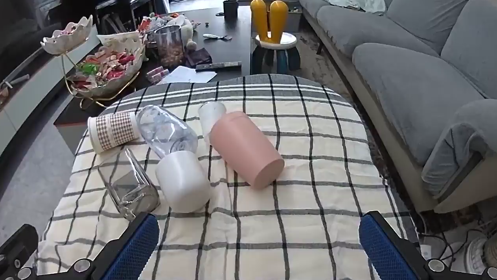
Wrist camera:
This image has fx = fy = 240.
If the houndstooth-patterned cup at 114,132 and the pink cup at 247,153 were accidentally swapped, on which side of the pink cup at 247,153 would the houndstooth-patterned cup at 114,132 then be, right or left?
1. right
2. left
-> 1
Which side of the small frosted cup at 211,114, right or left in the image, would need padding to protect it from a sideways knock against the houndstooth-patterned cup at 114,132?
1. right
2. left
-> 2
Moving your eyes upward from the bottom of the picture, which do you hit first: the small frosted cup at 211,114 or the white cup at 183,185?
1. the white cup
2. the small frosted cup
-> 1
